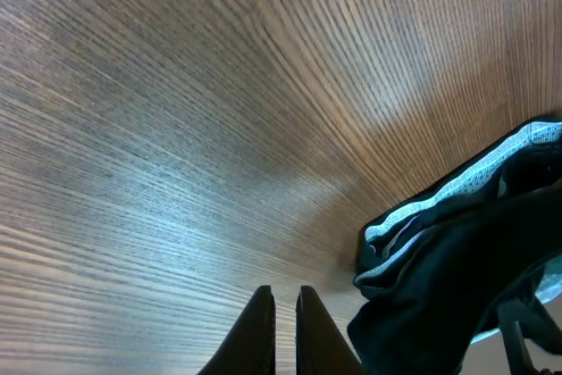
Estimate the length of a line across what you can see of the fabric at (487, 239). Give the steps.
Real span ≈ 10.1 cm
Opposite edges: (448, 178), (526, 300)
Span in the image = √((526 - 448)² + (300 - 178)²) = 145 px
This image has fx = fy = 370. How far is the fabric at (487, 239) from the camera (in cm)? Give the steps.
Distance = focal length · real span / span in the image = 370 · 10.1 / 145 = 25.8 cm
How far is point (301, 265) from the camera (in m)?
0.283
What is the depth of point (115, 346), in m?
0.253
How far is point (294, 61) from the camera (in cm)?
14.6
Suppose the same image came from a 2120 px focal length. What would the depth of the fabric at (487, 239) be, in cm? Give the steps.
Distance = focal length · real span / span in the image = 2120 · 10.1 / 145 = 147.7 cm
